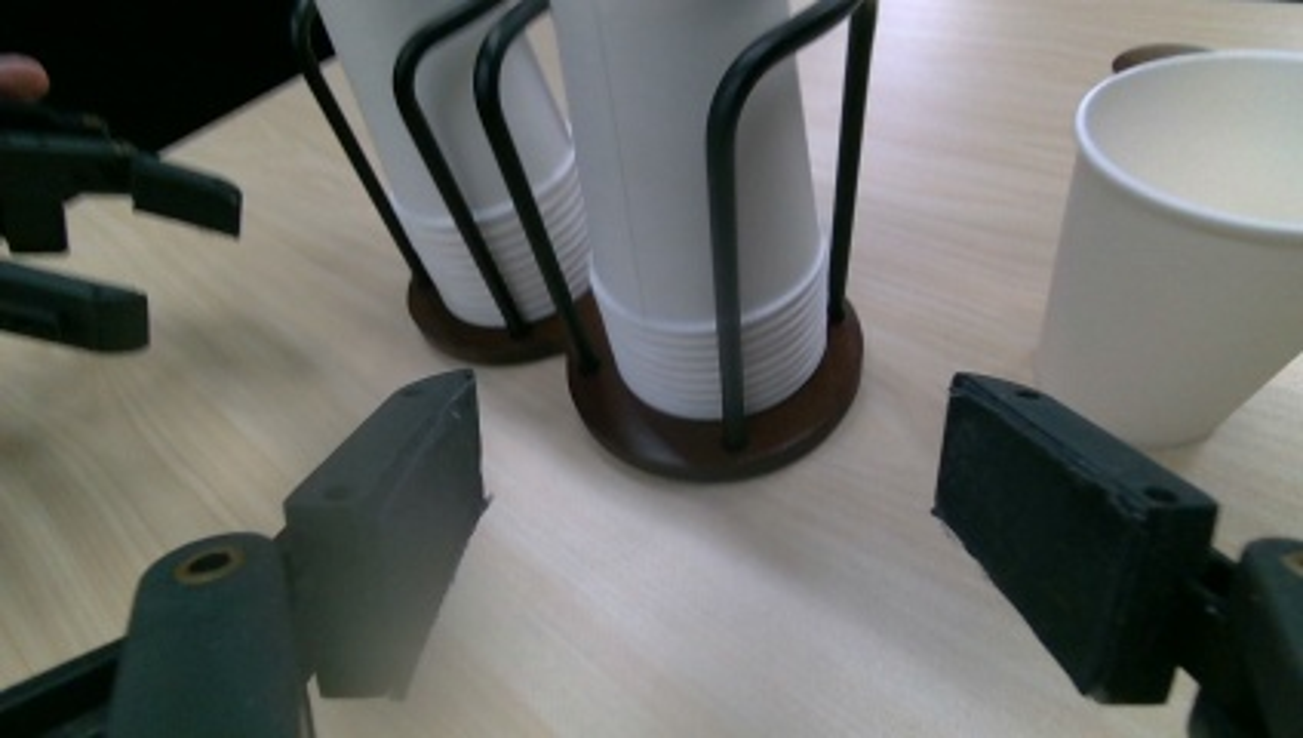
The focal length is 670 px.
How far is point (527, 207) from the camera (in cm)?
19.4
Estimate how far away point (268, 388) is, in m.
0.291
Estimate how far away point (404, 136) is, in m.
0.216
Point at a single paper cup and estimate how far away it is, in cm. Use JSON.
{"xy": [1184, 232], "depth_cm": 14.5}
